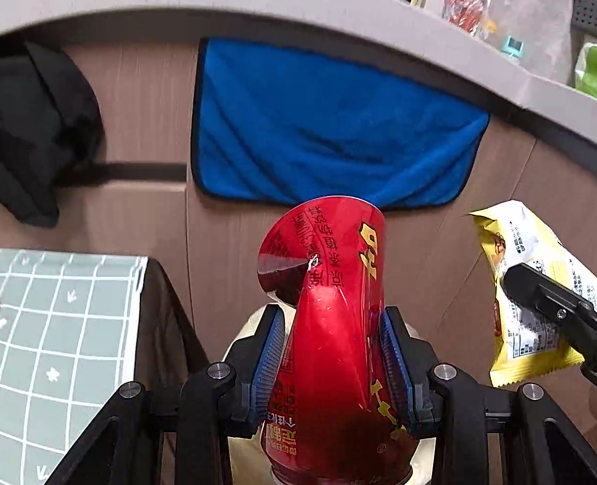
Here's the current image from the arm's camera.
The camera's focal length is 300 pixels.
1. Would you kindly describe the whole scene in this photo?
A black gripper with blue finger pads is at a crushed red can in the foreground, while another black gripper on the right is at a yellow and white packet. Behind them, a blue cloth with dark edging and a black cloth hang in front of brownish panels beneath a curved pale ledge. On the left is a grey-green surface with a white grid pattern.
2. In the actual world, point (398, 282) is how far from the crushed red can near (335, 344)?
42.0 cm
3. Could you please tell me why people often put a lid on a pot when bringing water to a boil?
A lid traps heat and steam, so the water boils sooner and less energy is wasted.
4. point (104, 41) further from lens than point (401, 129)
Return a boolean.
false
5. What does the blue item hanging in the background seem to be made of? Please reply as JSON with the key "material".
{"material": "fabric"}
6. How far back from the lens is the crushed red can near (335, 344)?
9.2 cm
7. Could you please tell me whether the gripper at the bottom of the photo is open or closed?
It is partly open, with its two fingers on either side of a dented red can.
